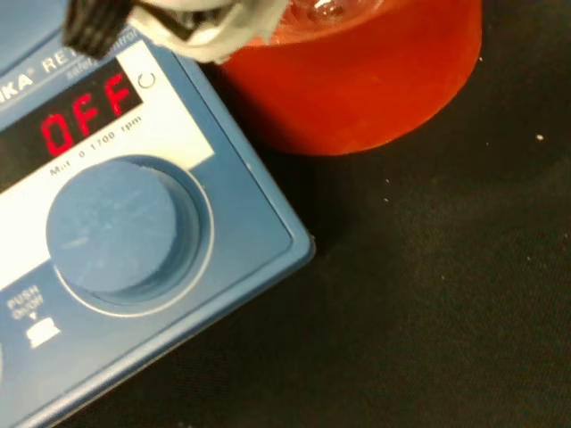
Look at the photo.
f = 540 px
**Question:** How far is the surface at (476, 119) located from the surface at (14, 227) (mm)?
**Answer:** Around 133 millimetres.

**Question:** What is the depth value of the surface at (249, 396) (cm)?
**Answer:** It's 14.4 centimetres away.

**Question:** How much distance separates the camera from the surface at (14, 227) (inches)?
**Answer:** Maybe 5.5 inches.

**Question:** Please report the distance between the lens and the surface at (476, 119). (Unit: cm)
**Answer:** 16.5 centimetres.

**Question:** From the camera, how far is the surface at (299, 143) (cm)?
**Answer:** About 17.3 centimetres.

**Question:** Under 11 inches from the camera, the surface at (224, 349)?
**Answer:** Yes.

